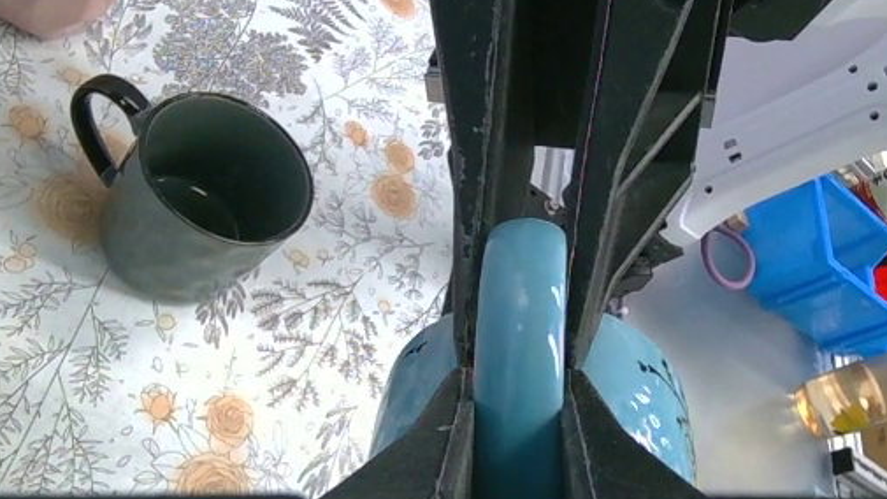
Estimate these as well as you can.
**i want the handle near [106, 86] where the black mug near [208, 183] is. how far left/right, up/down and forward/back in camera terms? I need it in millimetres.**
14 millimeters right, 37 millimeters down, 85 millimeters forward.

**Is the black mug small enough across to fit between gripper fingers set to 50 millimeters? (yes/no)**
No.

